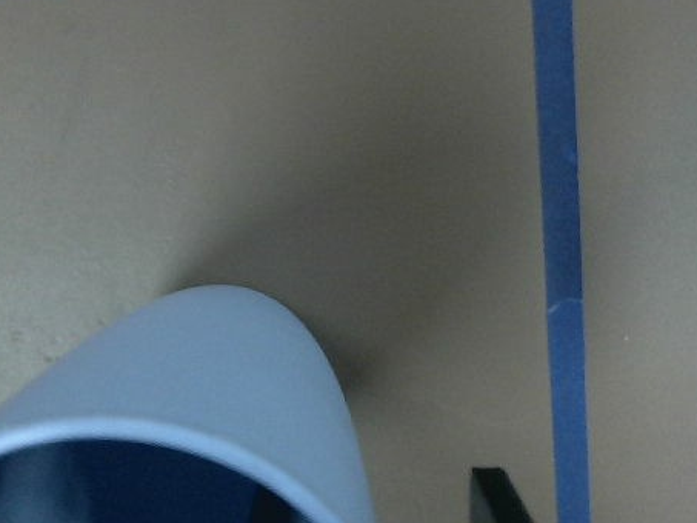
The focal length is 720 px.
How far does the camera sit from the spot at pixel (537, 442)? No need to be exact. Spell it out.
twenty-one centimetres

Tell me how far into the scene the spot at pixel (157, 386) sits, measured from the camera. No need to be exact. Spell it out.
ten centimetres

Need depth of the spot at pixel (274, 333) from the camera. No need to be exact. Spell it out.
sixteen centimetres

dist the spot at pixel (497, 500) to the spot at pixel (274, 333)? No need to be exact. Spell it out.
six centimetres

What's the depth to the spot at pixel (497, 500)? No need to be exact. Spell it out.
fourteen centimetres

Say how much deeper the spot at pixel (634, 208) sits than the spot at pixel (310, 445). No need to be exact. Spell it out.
eight centimetres

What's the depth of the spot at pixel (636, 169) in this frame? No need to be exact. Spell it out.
nineteen centimetres

